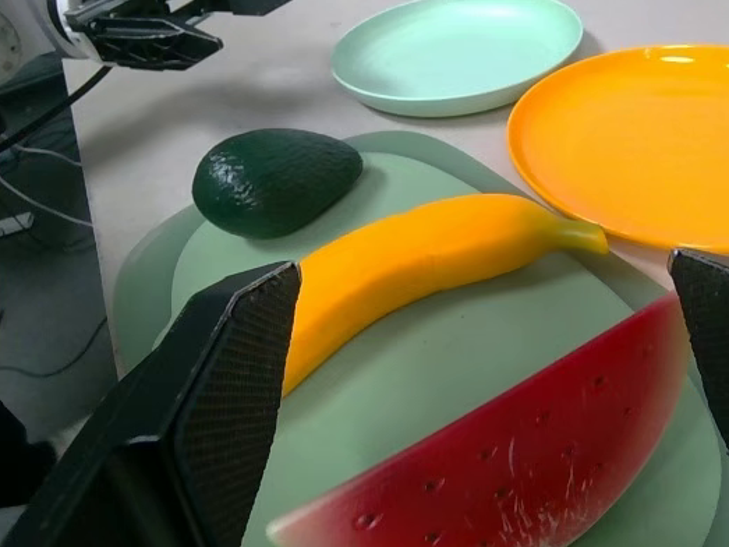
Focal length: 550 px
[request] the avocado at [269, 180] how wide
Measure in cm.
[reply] 5.8 cm
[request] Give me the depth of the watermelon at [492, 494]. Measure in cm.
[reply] 14.0 cm
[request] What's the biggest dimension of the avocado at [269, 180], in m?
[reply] 0.081 m
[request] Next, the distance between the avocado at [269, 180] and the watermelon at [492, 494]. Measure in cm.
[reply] 18.6 cm
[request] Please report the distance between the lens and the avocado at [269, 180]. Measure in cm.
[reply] 26.9 cm
